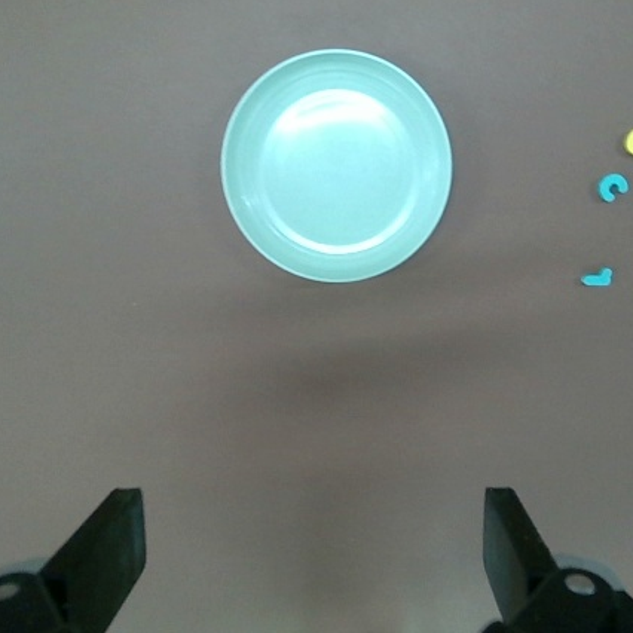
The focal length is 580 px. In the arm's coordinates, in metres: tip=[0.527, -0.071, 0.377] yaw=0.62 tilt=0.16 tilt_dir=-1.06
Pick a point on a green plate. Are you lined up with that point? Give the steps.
Green plate: pixel (336, 146)
Where the gripper would land: (347, 249)
Offset right in the image ≈ -0.009 m
Offset up in the image ≈ 0.092 m
Image right, in the arm's axes = (cos(yaw), sin(yaw)) = (cos(0.62), sin(0.62)) = (0.814, 0.581)
Image up, in the arm's axes = (-sin(yaw), cos(yaw)) = (-0.581, 0.814)
Move = offset right × image right + offset up × image up = -0.009 × (0.814, 0.581) + 0.092 × (-0.581, 0.814) = (-0.061, 0.070) m
Target = tip + move = (0.527, -0.071) + (-0.061, 0.070) = (0.466, -0.001) m
Distance to move = √((-0.061)² + 0.070²) = 0.093 m
Lined up (within 0.02 m)? 0.093 ≥ 0.02, so no
